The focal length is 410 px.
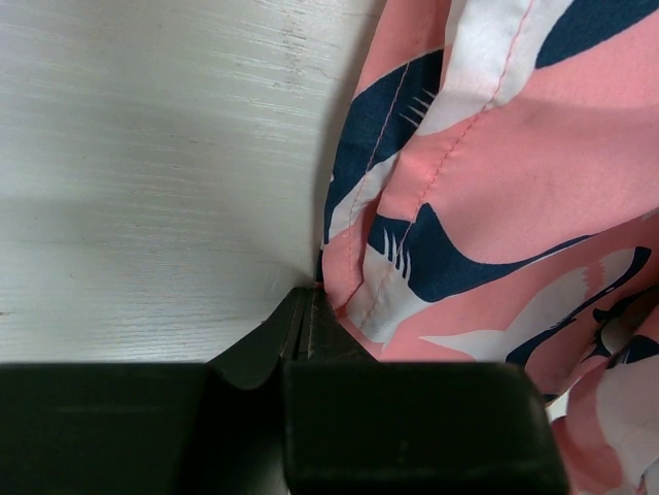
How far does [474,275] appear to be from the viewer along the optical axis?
113 millimetres

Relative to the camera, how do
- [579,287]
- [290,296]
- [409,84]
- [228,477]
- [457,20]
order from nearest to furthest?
[228,477] → [457,20] → [409,84] → [290,296] → [579,287]

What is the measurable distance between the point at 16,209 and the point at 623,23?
0.434 ft

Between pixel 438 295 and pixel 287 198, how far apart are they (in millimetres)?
53

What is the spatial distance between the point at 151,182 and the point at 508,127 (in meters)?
0.08

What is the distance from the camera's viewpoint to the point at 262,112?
96mm

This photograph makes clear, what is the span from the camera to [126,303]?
0.13 meters

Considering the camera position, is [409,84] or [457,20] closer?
[457,20]

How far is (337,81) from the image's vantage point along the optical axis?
96 millimetres

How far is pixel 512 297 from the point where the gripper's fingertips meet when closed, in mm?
88

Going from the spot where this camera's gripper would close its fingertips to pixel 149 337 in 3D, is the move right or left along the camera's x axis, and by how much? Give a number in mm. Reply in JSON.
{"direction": "left", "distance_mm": 55}

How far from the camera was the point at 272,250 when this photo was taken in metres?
0.13

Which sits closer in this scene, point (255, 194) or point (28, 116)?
point (28, 116)

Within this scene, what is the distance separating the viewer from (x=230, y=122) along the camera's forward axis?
9.5 centimetres

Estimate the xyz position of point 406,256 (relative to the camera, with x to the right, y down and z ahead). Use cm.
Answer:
(2.5, 0.1, 12.0)

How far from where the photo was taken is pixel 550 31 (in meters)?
0.07

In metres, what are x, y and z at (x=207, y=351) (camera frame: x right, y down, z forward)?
(-0.044, 0.038, 0.154)

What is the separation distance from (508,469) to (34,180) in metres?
0.11

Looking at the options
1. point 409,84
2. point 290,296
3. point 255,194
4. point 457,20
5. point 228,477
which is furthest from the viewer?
point 290,296

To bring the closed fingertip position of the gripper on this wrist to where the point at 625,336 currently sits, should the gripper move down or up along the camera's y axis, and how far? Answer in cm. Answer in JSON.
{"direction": "down", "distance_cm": 2.6}

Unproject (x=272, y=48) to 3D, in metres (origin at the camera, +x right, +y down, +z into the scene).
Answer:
(-0.011, -0.044, 0.087)

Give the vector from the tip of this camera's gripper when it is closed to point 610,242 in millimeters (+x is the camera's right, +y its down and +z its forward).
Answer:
(121, -20, 11)

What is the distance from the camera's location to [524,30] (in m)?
0.07

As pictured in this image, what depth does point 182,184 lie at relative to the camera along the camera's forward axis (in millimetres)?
103

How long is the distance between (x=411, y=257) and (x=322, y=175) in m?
0.04

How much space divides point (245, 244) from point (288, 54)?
5.6cm

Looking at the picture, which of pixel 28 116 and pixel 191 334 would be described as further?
pixel 191 334
